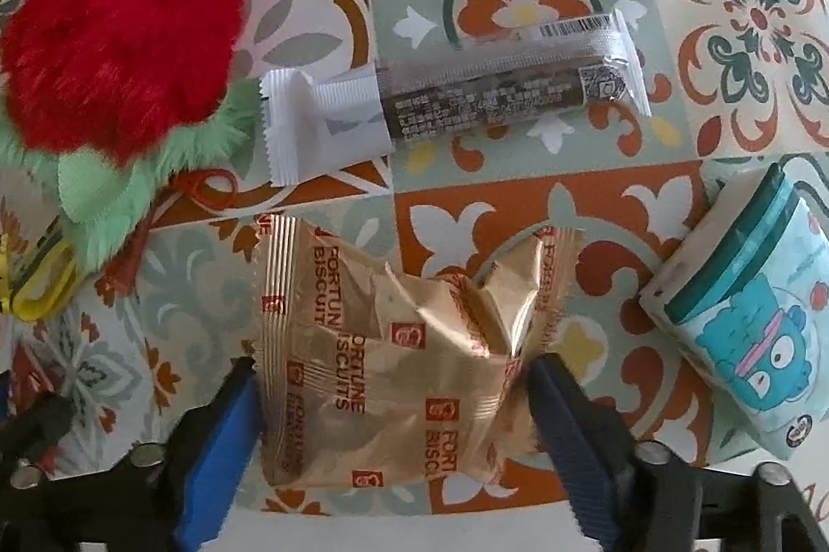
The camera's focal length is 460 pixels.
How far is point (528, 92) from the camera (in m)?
0.108
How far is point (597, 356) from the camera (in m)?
0.120
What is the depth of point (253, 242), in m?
0.134
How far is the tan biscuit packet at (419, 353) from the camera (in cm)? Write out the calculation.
Actual size ≈ 6.6 cm
Edge pixels: (256, 349), (532, 356)
Apparent size = √((532 − 256)² + (356 − 349)²) = 276 px
Depth = focal length × actual size / apparent size = 460 × 6.6 / 276 = 11.0 cm
